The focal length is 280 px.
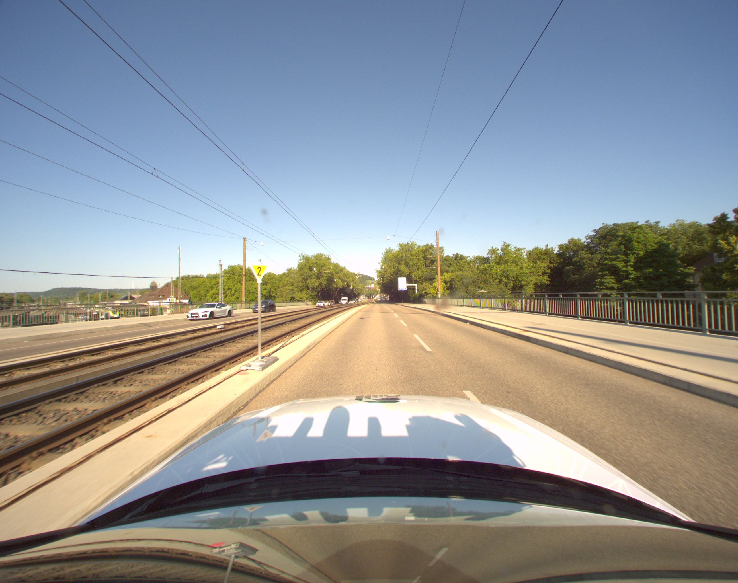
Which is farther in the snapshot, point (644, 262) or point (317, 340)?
point (644, 262)

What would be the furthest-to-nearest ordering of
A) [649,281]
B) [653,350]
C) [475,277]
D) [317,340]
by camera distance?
1. [475,277]
2. [649,281]
3. [317,340]
4. [653,350]

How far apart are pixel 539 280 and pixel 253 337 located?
52.9 meters

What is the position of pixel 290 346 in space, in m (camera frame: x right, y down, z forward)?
(-2.17, 1.45, 7.16)

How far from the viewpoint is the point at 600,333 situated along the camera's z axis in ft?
26.9

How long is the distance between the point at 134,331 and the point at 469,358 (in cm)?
1791

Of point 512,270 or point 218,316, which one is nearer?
point 218,316

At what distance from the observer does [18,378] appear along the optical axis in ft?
15.8

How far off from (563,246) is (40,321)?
71.9 meters

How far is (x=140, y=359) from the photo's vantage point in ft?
20.5

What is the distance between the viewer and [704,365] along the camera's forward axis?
15.5 ft

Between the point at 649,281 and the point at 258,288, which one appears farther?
the point at 258,288

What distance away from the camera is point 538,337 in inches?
318

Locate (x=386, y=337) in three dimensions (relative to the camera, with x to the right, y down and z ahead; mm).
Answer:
(405, 1603, 9382)

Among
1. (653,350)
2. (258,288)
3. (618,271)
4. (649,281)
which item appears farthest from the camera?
(258,288)

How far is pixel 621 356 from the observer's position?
5.50 meters

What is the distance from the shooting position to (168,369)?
575 cm

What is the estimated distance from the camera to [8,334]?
13026 millimetres

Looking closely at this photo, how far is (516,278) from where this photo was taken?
57501 millimetres

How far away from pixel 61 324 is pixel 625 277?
52664 millimetres

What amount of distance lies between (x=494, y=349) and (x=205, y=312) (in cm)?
2273

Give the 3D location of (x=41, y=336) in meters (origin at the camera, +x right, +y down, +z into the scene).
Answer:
(-15.67, 2.17, 13.02)

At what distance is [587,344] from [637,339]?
1.62 m
